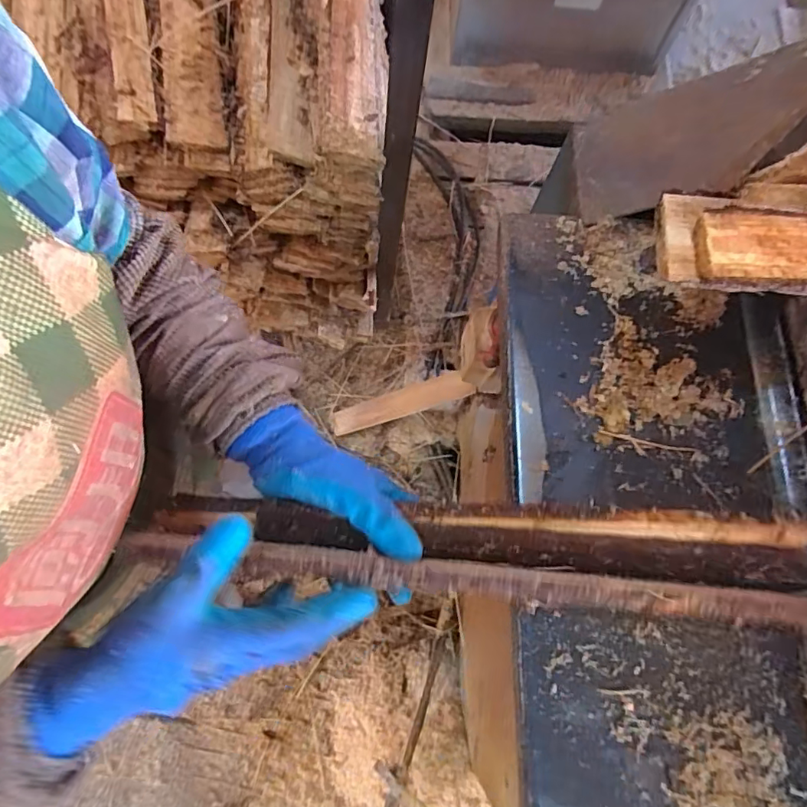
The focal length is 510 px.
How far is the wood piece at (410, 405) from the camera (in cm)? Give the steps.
Edge pixels: (331, 429), (468, 382)
Actual size ≈ 31.9 cm
Size in the image = √((468 - 331)² + (429 - 382)²) = 145 px
Distance = focal length × actual size / size in the image = 510 × 31.9 / 145 = 112.2 cm
